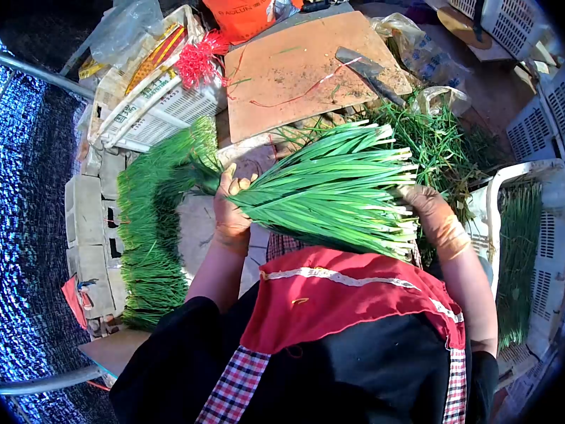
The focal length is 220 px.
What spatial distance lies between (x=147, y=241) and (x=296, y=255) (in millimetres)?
1066

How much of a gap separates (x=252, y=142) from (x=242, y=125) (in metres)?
0.264

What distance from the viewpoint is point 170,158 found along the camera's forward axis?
946 mm

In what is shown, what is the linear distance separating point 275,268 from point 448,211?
0.882ft

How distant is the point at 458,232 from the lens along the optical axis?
239mm

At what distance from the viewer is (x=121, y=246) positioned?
104.9cm

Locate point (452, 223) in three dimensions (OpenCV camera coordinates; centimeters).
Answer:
(25.3, 2.0, 24.8)

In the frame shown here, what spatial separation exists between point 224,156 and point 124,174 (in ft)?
2.280

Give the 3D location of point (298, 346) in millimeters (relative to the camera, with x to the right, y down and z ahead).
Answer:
(13, 101, 140)

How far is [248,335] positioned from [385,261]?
161mm

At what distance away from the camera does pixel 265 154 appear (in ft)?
2.778

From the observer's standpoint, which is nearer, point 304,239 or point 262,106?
point 304,239

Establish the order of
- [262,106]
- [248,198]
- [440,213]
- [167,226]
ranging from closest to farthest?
[440,213], [248,198], [262,106], [167,226]

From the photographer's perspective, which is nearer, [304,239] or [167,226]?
[304,239]

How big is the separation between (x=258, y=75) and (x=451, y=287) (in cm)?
74.2

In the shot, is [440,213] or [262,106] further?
[262,106]

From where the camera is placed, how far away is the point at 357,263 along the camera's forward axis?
21.3 cm

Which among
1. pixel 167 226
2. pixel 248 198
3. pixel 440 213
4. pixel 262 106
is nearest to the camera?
pixel 440 213

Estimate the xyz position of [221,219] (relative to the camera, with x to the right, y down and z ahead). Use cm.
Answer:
(-10.7, 1.3, 37.1)

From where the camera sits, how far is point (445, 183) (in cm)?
43.3

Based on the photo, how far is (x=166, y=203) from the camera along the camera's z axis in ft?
3.185

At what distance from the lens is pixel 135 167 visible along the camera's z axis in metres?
1.007

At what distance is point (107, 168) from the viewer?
993 mm
